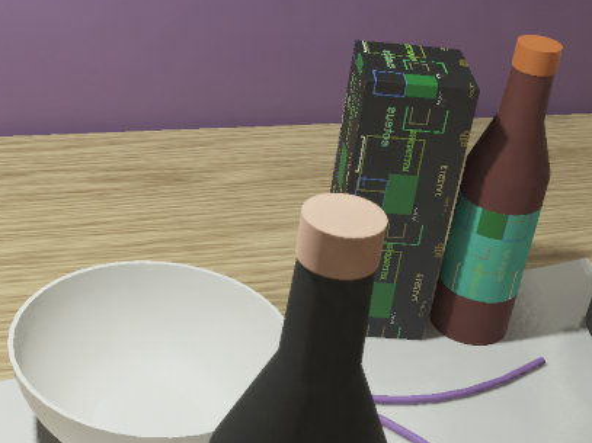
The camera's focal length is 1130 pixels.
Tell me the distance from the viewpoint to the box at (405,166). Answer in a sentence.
The camera is 77.0 cm from the box at (405,166).
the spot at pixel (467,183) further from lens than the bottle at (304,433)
Yes
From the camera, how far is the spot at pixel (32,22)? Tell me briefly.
About 100.9 cm.
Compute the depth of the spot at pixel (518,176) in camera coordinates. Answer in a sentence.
The depth is 78.1 cm.
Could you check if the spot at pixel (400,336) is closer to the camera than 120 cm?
Yes
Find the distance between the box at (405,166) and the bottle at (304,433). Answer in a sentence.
It's about 38.2 cm.
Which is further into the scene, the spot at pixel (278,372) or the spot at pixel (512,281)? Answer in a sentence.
My answer is the spot at pixel (512,281).
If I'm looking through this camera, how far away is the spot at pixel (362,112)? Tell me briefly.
74.7 cm or so.
